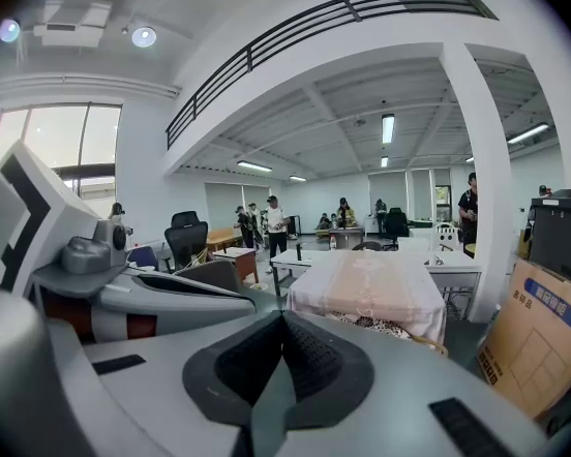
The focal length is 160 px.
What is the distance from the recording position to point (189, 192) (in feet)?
12.419

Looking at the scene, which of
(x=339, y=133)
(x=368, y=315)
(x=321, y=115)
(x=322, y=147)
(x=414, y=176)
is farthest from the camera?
(x=414, y=176)

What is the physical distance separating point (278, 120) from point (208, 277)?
2.691 metres

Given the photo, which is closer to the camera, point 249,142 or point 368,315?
point 368,315

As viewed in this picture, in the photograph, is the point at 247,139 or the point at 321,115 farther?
the point at 247,139

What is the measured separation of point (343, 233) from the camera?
3.485 meters

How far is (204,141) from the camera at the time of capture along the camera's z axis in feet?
7.108

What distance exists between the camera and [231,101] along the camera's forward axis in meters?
1.658

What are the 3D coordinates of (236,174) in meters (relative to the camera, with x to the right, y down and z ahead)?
(-1.664, -1.860, 5.029)

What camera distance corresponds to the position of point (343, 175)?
5567 mm

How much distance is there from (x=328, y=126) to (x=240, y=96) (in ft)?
5.710

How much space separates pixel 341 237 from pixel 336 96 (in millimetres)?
2902

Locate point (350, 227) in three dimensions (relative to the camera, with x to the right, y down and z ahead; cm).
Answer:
(159.7, -1.8, 369.7)

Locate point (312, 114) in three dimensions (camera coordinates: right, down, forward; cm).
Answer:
(45.1, -186.6, 221.4)

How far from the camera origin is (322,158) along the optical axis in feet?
14.294

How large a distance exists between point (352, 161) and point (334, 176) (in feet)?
3.563

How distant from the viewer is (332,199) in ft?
18.891

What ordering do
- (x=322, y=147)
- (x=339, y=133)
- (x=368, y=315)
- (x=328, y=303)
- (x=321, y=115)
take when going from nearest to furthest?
(x=368, y=315)
(x=328, y=303)
(x=321, y=115)
(x=339, y=133)
(x=322, y=147)

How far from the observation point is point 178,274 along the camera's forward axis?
51.9 cm

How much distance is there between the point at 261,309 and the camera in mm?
1535

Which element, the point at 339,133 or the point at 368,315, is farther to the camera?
the point at 339,133

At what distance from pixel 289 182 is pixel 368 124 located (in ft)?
13.290

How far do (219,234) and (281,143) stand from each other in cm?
291.9
